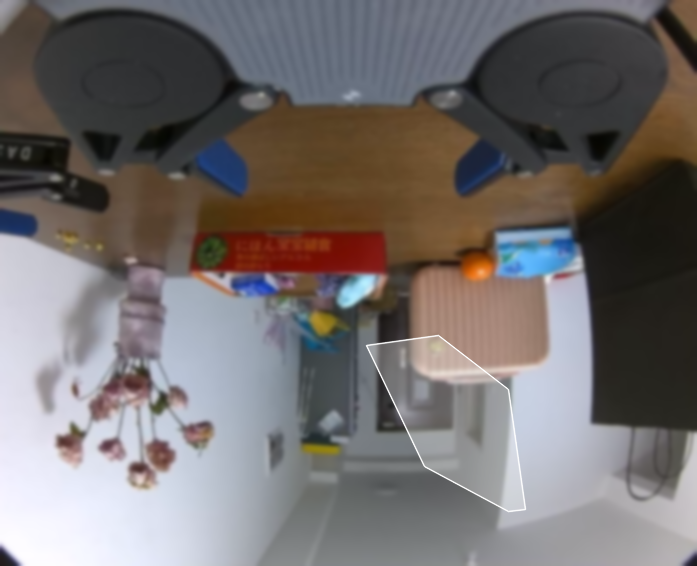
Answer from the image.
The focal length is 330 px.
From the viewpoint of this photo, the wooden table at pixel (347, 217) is 0.462 m away.
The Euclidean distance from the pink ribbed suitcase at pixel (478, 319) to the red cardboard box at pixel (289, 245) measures 0.398 m.
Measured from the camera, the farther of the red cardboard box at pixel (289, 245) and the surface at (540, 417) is the surface at (540, 417).
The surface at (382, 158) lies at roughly 0.316 m from the camera.
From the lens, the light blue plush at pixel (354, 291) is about 0.520 m away.
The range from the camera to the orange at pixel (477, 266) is 0.572 m.
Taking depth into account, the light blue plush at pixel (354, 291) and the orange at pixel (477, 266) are 0.238 m apart.
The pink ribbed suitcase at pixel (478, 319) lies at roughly 0.621 m from the camera.
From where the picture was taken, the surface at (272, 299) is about 2.241 m away.
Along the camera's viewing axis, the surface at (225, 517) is 1.333 m out.
